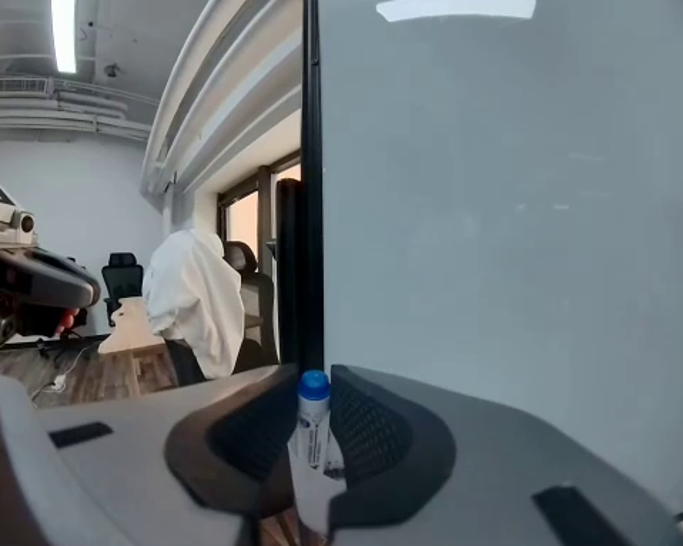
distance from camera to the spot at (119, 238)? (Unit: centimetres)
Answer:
188.0 cm
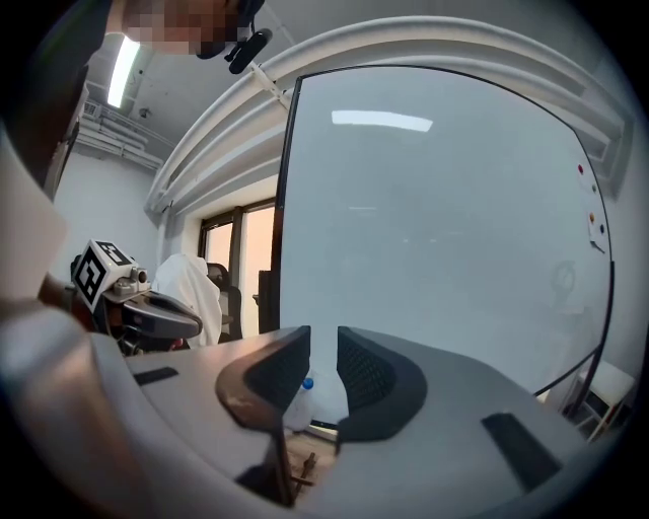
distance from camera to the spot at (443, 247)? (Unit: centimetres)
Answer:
20.1 cm
